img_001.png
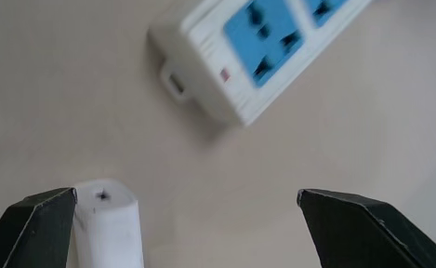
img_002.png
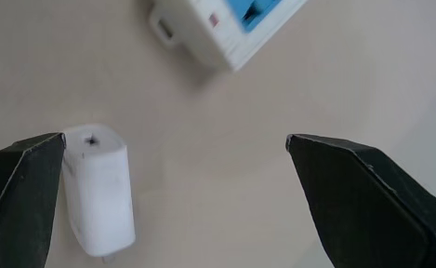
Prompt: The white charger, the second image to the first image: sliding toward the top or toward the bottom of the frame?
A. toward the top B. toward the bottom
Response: B

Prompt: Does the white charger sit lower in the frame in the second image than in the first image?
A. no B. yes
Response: A

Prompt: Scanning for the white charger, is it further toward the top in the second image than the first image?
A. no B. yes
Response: B

